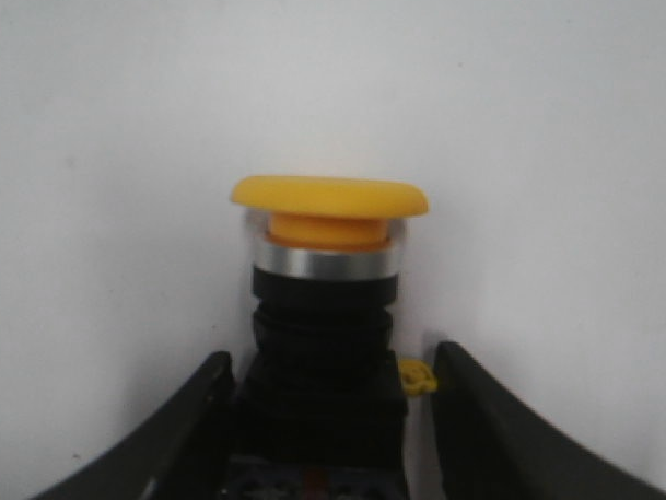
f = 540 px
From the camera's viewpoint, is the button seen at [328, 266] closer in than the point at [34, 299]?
yep

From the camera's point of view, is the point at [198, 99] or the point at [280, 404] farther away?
the point at [198, 99]

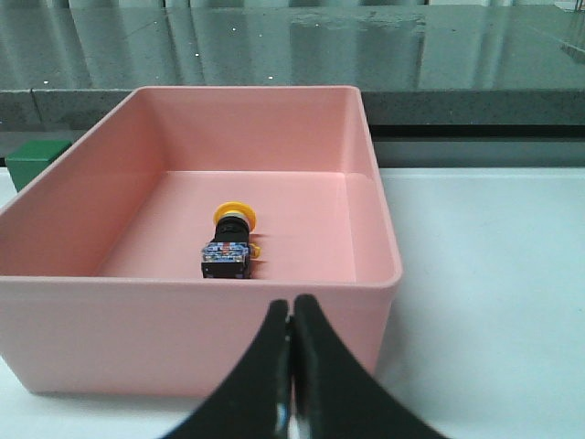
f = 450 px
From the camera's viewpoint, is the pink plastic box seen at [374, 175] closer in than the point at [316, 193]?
yep

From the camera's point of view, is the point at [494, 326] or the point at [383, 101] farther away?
the point at [383, 101]

